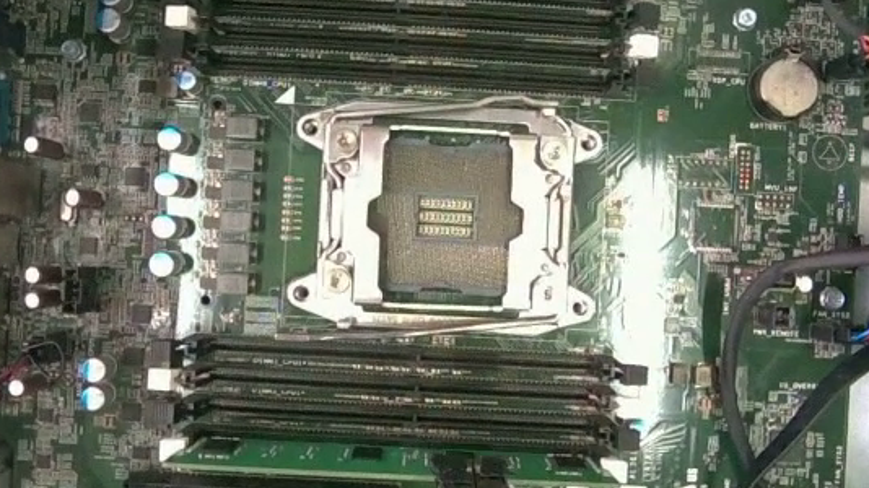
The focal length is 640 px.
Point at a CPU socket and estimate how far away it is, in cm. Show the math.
Pixel: (446, 209)
Edges: (319, 209), (570, 219)
Span in pixels = sqrt((570 - 319)^2 + (219 - 209)^2) = 251 px
Physical span ≈ 8.3 cm
Distance = focal length * physical span / span in pixels = 640 * 8.3 / 251 = 21.2 cm
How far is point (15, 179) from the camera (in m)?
0.201
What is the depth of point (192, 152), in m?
0.215
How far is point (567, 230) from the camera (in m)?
0.215
